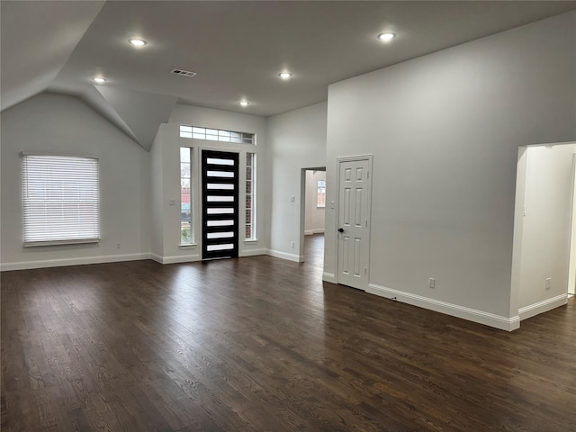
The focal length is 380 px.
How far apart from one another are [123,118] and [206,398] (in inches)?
228

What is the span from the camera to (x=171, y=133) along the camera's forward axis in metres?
7.48

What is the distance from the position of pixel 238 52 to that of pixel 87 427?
13.5 feet

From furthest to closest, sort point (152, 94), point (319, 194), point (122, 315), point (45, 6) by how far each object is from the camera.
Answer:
point (319, 194) → point (152, 94) → point (122, 315) → point (45, 6)

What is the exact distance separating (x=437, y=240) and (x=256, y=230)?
491 centimetres

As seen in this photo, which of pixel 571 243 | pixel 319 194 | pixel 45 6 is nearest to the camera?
pixel 45 6

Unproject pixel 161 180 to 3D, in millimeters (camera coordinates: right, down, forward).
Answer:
(-2498, -702, 7426)

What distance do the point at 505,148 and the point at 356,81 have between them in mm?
2389

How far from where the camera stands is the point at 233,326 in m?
4.06

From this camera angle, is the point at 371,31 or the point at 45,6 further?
the point at 371,31

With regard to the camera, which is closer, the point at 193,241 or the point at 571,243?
the point at 571,243

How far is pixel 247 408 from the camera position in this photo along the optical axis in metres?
2.52

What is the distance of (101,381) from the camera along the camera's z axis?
2.86 m

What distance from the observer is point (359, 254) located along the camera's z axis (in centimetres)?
559

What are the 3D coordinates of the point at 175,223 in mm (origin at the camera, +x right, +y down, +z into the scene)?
(-2269, 155, 7613)

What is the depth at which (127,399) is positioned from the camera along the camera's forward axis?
2611 mm

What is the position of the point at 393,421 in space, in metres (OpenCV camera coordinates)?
(0.67, 1.30, 2.38)

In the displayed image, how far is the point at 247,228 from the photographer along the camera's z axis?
873 cm

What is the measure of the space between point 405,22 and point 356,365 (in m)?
3.31

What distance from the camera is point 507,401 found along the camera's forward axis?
264 cm

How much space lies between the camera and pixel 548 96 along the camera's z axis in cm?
366

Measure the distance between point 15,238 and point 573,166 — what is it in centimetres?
885
